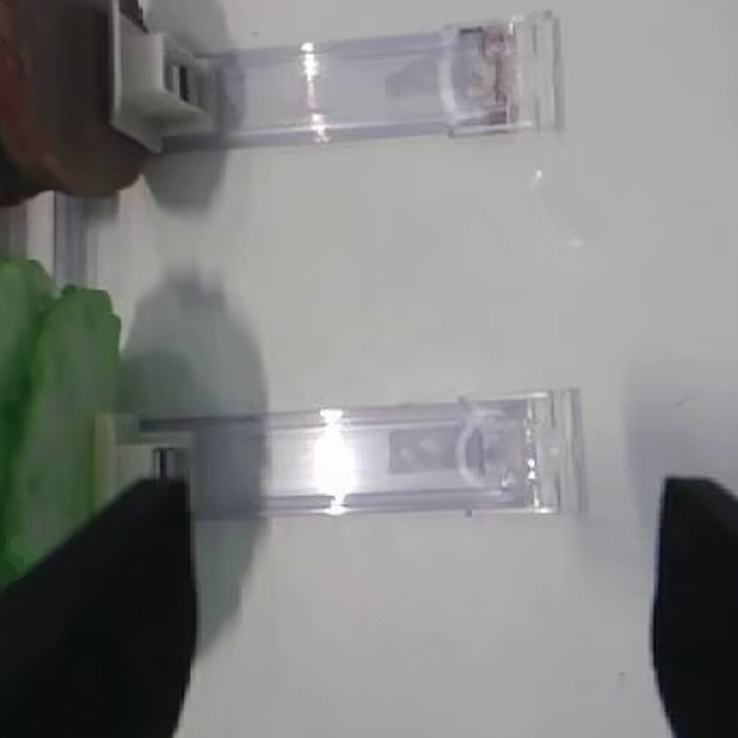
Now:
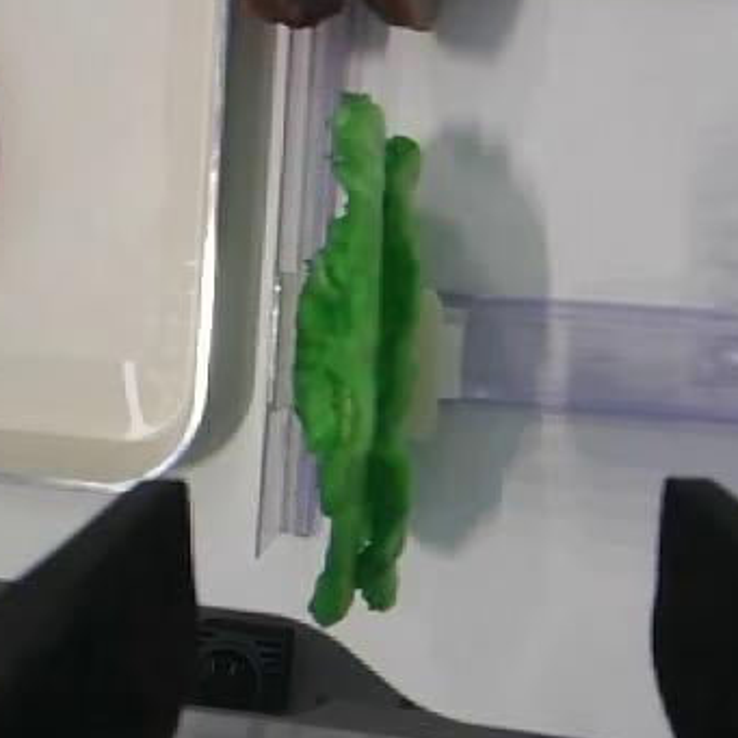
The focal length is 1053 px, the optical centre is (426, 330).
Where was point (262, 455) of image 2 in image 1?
hidden
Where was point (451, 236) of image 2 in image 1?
[181, 368]
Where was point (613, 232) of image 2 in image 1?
[317, 348]
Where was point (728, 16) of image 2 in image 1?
[390, 156]
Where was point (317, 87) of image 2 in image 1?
[60, 252]
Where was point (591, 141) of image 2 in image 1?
[291, 272]
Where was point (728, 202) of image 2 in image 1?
[409, 311]
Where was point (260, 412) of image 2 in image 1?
hidden
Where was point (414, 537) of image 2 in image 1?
hidden
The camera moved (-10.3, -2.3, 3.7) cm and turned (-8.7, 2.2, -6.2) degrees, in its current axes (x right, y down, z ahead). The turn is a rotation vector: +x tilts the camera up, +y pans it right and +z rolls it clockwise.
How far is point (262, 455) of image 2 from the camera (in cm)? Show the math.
In image 1: hidden, so can't triangulate
Estimated depth ~ 32.9 cm
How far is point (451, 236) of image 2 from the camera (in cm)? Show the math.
In image 1: (181, 368)
Lens distortion: small
With the camera's turn undone = (181, 368) rotated by (8.7, -2.2, 6.2) degrees = (142, 178)
Shift in x = 142 - 451 = -309 px
Pixels from centre = 142 - 426 = -284 px
Depth = (focal length * move right - pixels from centre * move ahead) / shift = (1053 * (-10.3) - (-284) * 3.7) / (-309) = (-10845.9 - (-1050.8)) / (-309) = -9795.1 / (-309) = 31.7 cm
